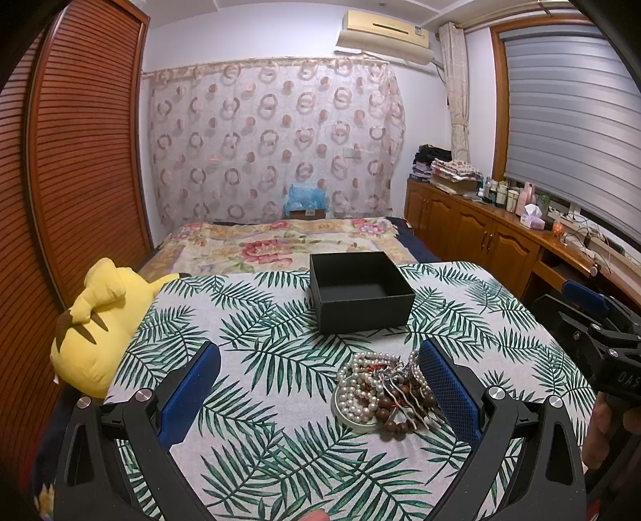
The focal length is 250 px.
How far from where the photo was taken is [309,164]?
2.004m

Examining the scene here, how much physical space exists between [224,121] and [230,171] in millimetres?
451

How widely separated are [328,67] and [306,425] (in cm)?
233.7

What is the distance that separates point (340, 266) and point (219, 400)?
27.5 centimetres

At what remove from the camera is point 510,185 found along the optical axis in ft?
4.786

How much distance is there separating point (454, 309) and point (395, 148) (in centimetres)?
207.8

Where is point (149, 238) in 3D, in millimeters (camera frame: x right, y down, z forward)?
(-955, -191, 1132)

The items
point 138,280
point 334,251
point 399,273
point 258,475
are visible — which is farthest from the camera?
point 334,251

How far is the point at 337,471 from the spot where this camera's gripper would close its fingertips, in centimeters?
14.7

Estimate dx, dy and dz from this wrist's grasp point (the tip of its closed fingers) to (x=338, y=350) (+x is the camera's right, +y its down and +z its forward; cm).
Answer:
(2.3, 6.3, 16.8)

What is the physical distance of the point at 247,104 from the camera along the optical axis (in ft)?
5.360

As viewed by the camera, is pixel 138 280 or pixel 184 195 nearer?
pixel 138 280

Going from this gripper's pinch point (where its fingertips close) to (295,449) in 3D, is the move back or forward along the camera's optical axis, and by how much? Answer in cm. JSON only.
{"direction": "forward", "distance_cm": 5.5}

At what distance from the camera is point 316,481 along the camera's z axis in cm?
15.8

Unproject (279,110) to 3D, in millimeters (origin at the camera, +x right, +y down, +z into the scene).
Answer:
(-338, -1351, 1718)

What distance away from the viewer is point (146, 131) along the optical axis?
1.516 metres

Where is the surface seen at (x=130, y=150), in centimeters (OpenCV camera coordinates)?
(-95.1, -61.1, 84.1)

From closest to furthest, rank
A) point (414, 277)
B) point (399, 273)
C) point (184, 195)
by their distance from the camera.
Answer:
point (399, 273)
point (414, 277)
point (184, 195)

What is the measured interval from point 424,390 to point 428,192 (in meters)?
2.009

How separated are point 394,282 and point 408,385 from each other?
17.4 cm

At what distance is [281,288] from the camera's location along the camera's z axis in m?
0.411

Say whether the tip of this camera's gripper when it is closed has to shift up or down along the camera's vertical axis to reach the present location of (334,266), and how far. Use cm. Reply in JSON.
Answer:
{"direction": "up", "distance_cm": 4.6}

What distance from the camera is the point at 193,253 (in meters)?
1.105

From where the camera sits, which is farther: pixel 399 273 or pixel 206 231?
pixel 206 231

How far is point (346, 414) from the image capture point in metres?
0.217

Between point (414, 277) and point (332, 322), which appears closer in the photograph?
point (332, 322)

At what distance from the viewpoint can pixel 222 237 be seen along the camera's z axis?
4.309 ft
